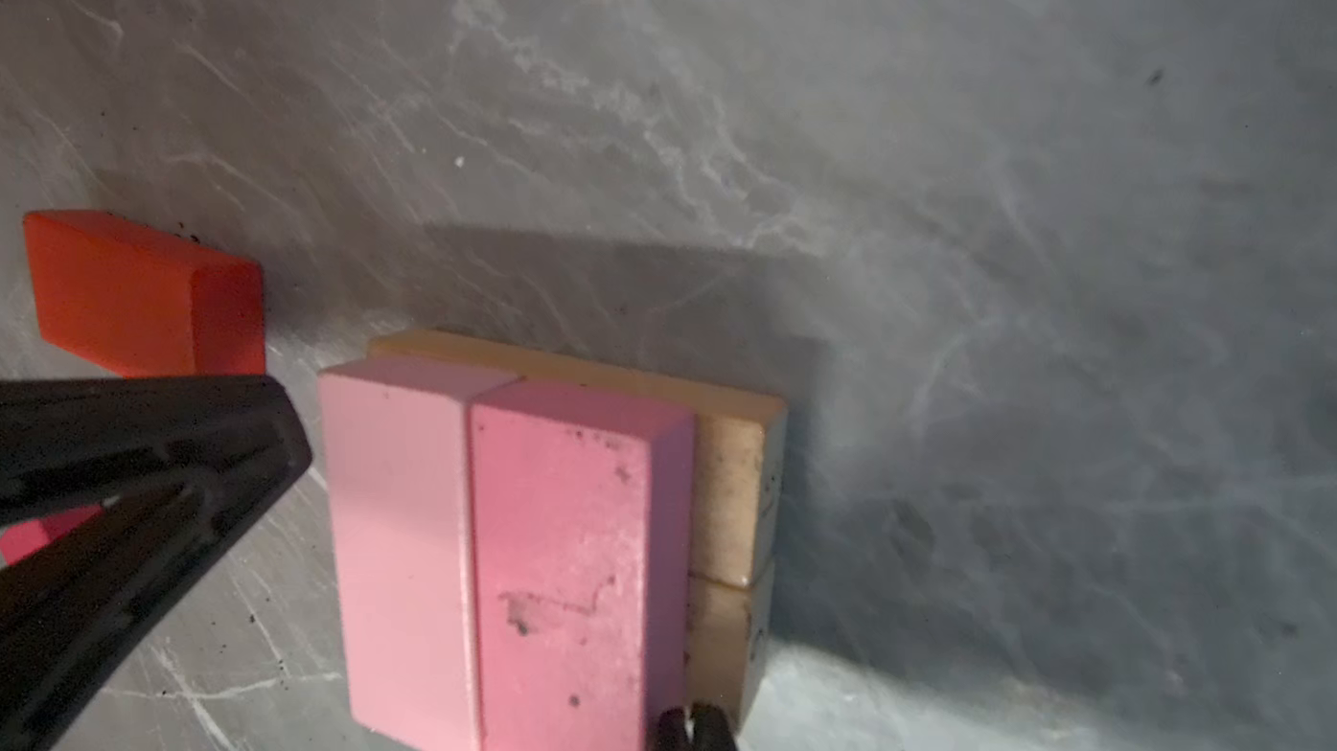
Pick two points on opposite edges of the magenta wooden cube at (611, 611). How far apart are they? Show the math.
Physical size ≈ 3.1 cm
Edge pixels: (477, 607), (685, 614)
Size in the image = sqrt((685 - 477)^2 + (614 - 607)^2) = 208 px
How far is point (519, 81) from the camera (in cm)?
11.0
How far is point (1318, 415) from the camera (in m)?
0.077
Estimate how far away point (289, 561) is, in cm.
16.1
